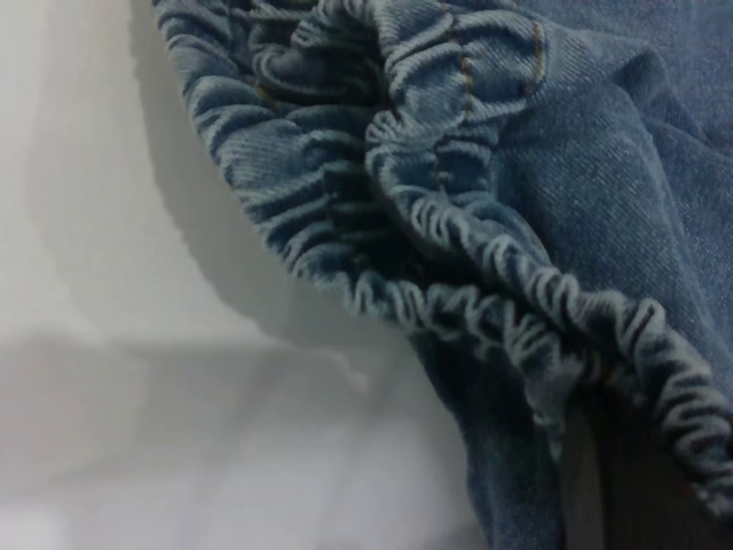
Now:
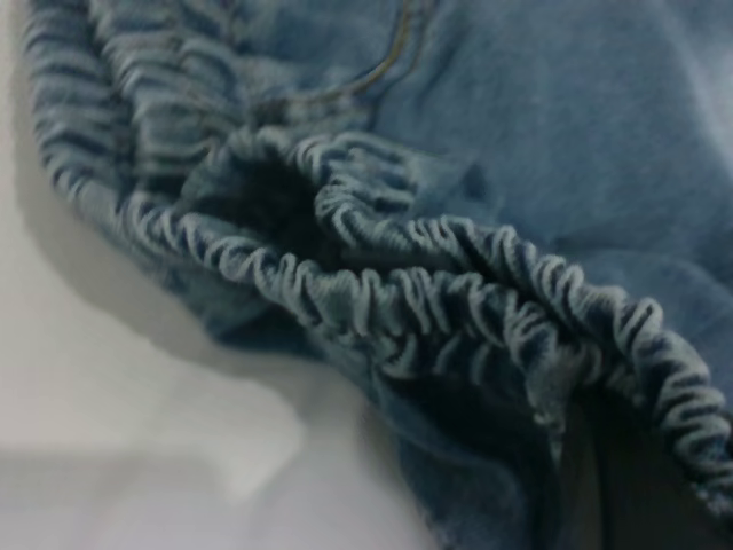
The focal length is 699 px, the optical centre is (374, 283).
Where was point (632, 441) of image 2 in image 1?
on the gripper
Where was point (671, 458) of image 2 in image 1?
on the gripper
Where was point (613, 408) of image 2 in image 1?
on the gripper
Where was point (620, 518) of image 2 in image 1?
on the gripper
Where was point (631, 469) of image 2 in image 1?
on the gripper
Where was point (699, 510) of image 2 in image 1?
on the gripper
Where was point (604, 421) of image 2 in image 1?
on the gripper
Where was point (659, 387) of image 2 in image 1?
on the gripper
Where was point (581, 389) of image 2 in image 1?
on the gripper
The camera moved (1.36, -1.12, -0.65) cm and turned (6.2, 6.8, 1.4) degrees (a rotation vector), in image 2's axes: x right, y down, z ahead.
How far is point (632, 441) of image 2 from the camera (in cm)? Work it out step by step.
In image 1: it moves with the camera, so can't triangulate
Estimated depth ≈ 10.5 cm
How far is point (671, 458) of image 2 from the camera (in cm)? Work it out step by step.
In image 1: it moves with the camera, so can't triangulate
Estimated depth ≈ 10.1 cm
